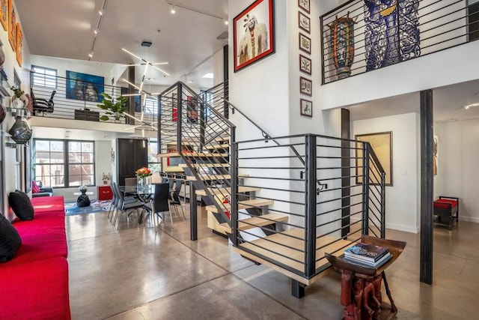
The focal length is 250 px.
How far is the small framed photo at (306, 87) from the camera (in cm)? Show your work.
Edges: (305, 78), (305, 95)
True size ≈ 25.5 cm
Apparent size = 95 − 78 = 17 px
Distance from the camera = focal length × true size / apparent size = 250 × 25.5 / 17 = 375.0 cm
